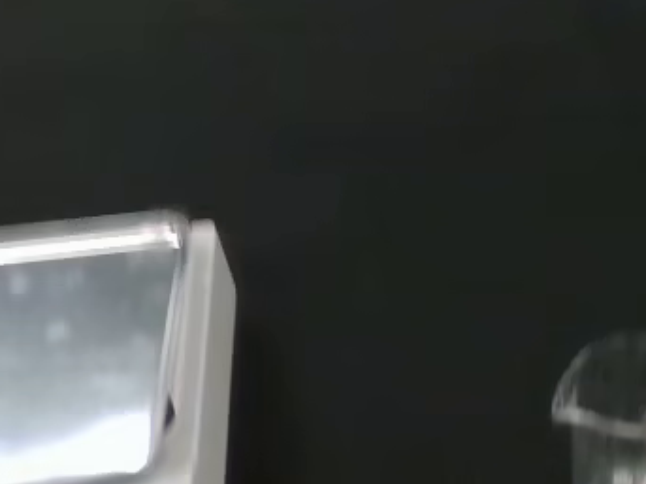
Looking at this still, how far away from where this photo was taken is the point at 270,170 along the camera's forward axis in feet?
2.312

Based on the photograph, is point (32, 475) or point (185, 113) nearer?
point (32, 475)

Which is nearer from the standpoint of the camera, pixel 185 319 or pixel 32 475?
pixel 32 475

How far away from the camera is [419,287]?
60.8 cm

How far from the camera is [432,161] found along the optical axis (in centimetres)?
68.8

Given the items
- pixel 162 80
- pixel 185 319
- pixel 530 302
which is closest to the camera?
pixel 185 319

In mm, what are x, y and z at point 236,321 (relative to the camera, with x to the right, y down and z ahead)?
(-45, 42, 610)

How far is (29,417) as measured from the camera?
48.5 centimetres

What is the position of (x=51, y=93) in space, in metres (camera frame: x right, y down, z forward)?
(-0.182, -0.100, 0.805)

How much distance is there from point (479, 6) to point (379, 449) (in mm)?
397

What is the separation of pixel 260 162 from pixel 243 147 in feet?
0.073

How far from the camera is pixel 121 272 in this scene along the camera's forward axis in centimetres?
54.6

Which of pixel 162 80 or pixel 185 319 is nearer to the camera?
pixel 185 319

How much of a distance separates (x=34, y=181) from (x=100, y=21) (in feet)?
0.620

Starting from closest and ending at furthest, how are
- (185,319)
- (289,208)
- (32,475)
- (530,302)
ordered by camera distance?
(32,475), (185,319), (530,302), (289,208)

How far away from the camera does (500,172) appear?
26.42 inches

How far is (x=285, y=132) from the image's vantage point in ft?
2.404

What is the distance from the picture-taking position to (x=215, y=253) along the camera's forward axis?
0.579 metres

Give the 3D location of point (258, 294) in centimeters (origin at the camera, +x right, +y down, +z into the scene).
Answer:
(-3.4, 2.8, 62.3)

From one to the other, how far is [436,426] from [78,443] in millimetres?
163

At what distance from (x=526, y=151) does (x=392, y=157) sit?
8.1 cm

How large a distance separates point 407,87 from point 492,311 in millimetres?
217

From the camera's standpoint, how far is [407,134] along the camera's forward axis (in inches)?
28.06
